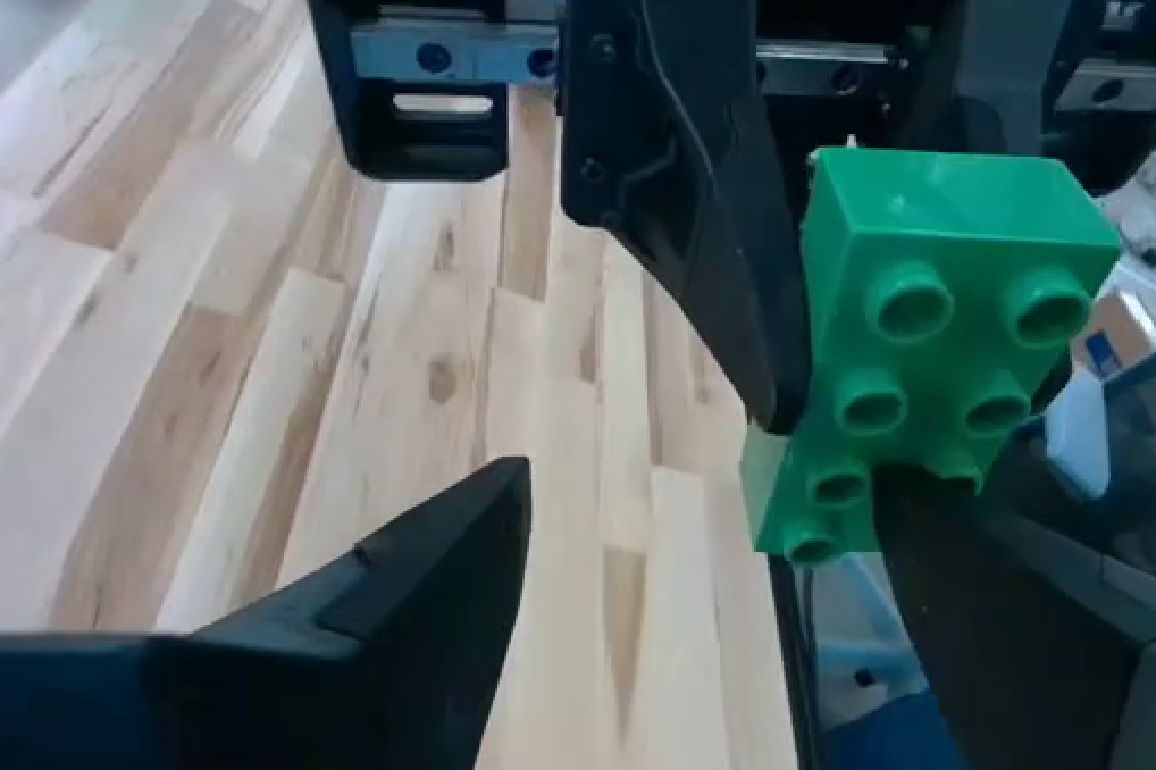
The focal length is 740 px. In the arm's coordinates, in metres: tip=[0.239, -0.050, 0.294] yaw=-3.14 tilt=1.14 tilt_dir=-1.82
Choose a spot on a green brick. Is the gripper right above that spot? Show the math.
Green brick: pixel (961, 246)
Spot straight below the gripper: (720, 496)
Gap right in the image ≈ 0.004 m
Gap up in the image ≈ 0.009 m
Image right, in the arm's axes = (cos(yaw), sin(yaw)) = (cos(-3.14), sin(-3.14)) = (-1.000, -0.002)
Image up, in the arm's axes = (-sin(yaw), cos(yaw)) = (0.002, -1.000)
Move = gap right × image right + gap up × image up = 0.004 × (-1.000, -0.002) + 0.009 × (0.002, -1.000) = (-0.004, -0.009) m
Target = tip + move = (0.239, -0.050) + (-0.004, -0.009) = (0.235, -0.059) m
Length of the move = √((-0.004)² + (-0.009)²) = 0.010 m
Lined up (within 0.02 m)? 0.010 < 0.02, so yes
